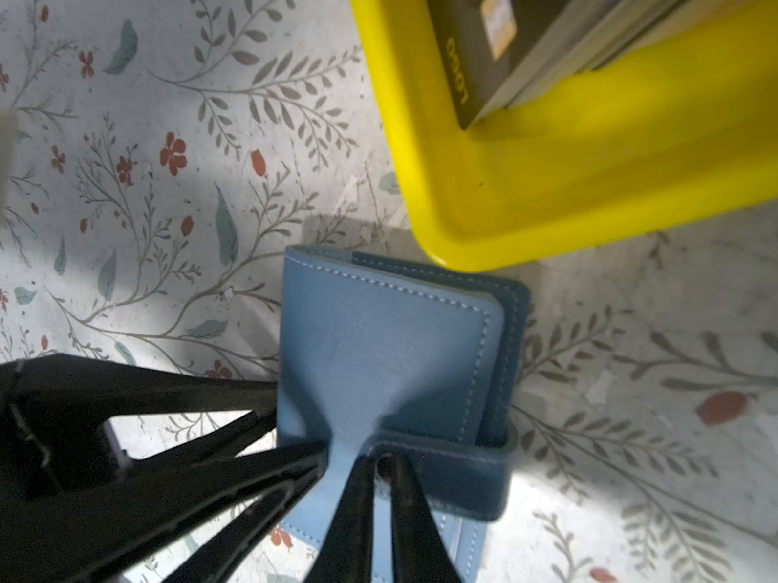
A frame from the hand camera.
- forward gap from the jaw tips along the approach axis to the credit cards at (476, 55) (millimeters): 25
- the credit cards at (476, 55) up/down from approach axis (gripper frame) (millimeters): 98 up
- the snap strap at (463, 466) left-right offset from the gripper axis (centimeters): 2.1 right
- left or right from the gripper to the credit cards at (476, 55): right
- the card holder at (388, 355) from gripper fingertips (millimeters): 32
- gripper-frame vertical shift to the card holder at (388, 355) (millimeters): 28 up
